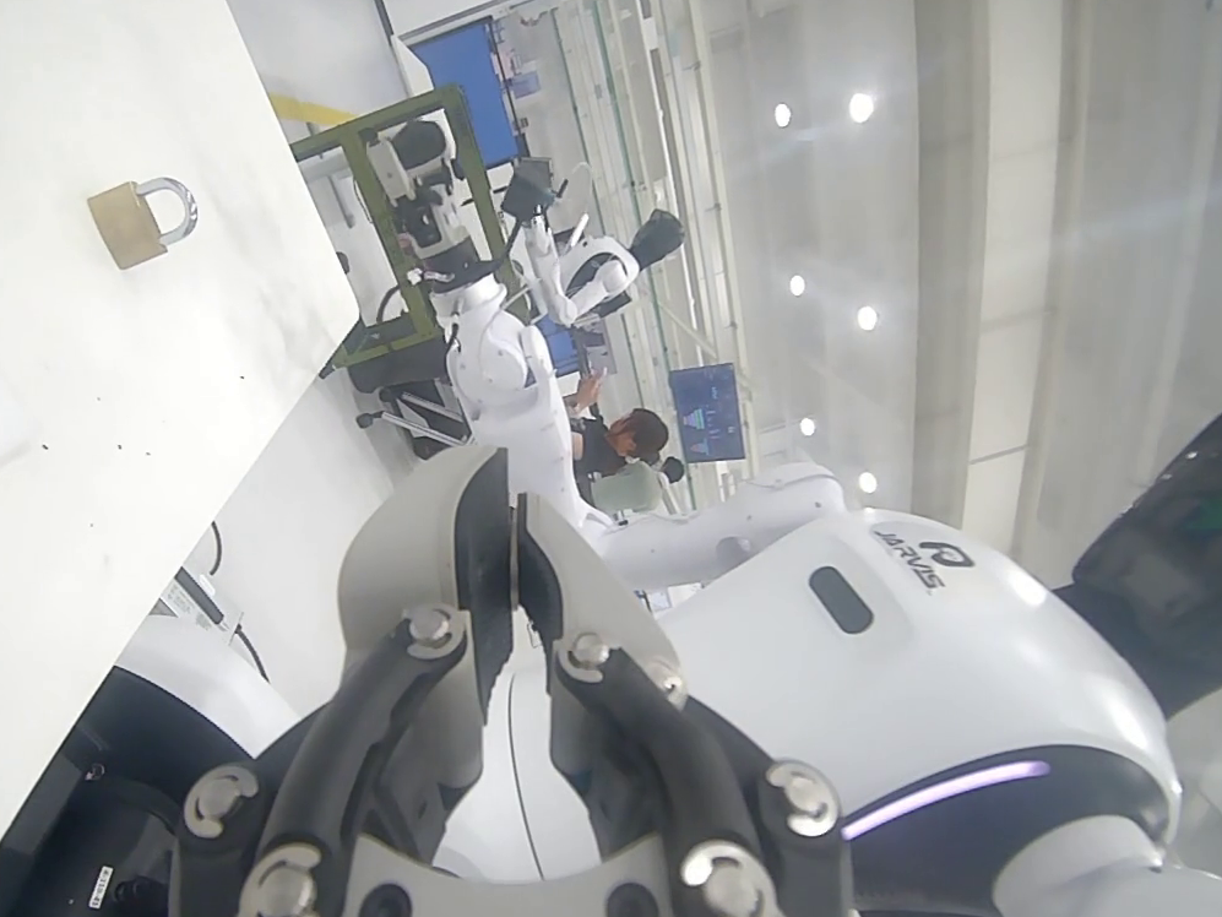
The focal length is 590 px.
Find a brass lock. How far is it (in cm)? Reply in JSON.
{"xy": [123, 212], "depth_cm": 35.1}
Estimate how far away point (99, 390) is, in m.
0.326
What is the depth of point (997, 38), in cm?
271.4
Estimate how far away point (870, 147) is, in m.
3.802
